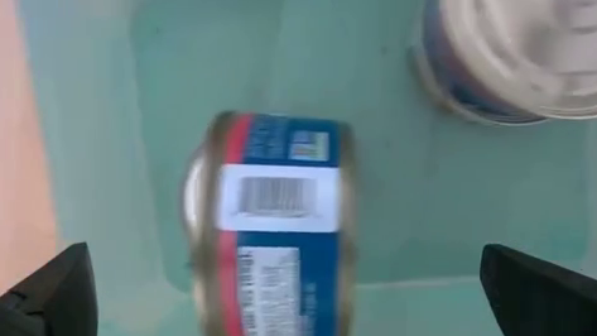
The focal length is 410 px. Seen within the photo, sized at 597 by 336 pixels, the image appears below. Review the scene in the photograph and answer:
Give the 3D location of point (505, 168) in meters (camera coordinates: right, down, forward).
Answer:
(0.108, 0.000, 0.211)

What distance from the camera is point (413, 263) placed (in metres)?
0.22

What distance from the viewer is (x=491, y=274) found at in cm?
10.2

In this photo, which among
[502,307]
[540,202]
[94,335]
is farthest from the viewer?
[540,202]

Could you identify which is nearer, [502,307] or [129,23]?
[502,307]

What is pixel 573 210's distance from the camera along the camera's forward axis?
0.686 ft

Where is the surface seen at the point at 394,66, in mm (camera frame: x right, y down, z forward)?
(49, -52, 213)

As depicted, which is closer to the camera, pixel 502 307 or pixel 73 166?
pixel 502 307

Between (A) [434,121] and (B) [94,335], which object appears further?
(A) [434,121]

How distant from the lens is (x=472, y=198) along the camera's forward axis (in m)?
0.21

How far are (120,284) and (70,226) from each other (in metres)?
0.05

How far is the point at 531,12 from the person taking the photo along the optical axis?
5.59 inches

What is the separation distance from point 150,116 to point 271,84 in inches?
2.80

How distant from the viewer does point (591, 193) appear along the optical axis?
208 millimetres

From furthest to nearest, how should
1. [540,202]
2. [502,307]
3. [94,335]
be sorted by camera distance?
[540,202] → [502,307] → [94,335]

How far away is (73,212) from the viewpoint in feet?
0.79

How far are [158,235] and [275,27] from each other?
134mm

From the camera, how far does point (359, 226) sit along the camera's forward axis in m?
0.22

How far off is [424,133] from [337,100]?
4.9 centimetres

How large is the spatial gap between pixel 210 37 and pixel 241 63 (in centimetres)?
2.2

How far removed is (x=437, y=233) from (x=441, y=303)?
4.0 centimetres

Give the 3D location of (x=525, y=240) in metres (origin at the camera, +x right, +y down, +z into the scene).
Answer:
(0.120, 0.038, 0.213)

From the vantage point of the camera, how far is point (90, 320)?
0.07 m
